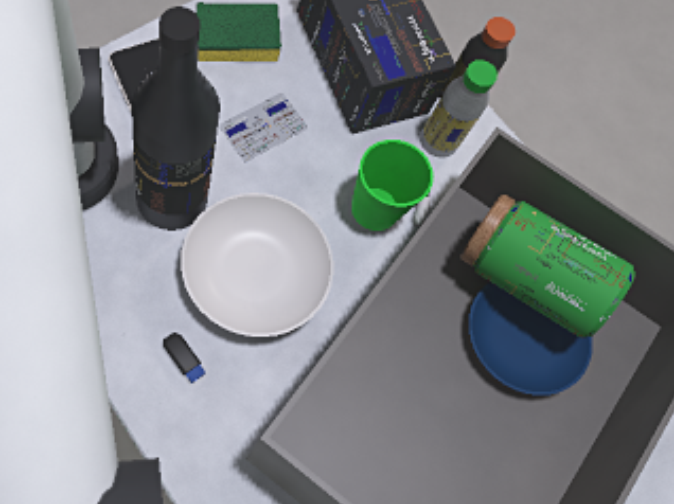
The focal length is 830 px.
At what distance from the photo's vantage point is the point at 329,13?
2.929ft

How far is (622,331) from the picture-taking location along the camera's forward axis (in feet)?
2.979

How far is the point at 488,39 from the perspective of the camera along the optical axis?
33.97 inches

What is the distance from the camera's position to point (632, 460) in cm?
74.6

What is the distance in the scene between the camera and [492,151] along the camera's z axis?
33.61 inches

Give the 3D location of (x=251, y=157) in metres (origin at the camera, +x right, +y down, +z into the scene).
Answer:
(-0.094, -0.103, 0.899)

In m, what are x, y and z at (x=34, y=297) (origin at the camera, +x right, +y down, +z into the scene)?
(-0.105, 0.016, 0.280)

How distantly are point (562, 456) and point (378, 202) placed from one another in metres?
0.301

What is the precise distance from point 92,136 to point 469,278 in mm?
416

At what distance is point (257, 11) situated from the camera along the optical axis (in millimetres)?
937

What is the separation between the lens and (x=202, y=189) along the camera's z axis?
79.4 centimetres

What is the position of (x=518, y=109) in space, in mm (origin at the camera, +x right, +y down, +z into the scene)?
(400, -323, 1931)

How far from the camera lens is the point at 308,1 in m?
0.938

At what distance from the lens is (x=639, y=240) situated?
32.76 inches
